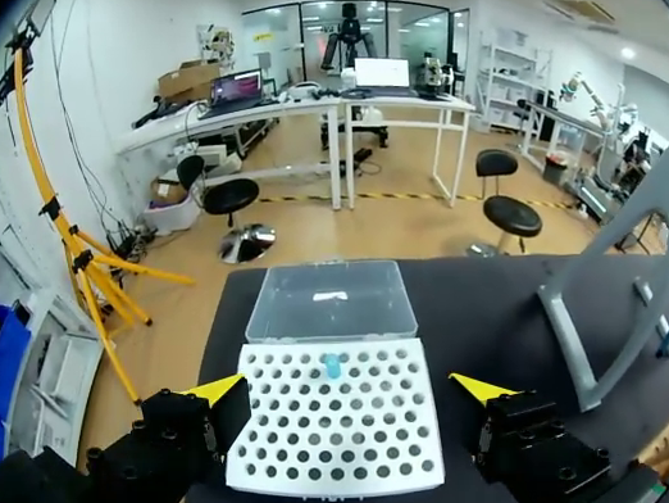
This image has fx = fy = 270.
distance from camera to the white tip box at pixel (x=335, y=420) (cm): 14.1
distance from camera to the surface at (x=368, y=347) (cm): 17.9
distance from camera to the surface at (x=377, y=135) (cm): 300.3
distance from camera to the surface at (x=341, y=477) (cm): 11.4
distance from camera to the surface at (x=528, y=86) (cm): 298.9
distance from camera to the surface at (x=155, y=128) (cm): 132.2
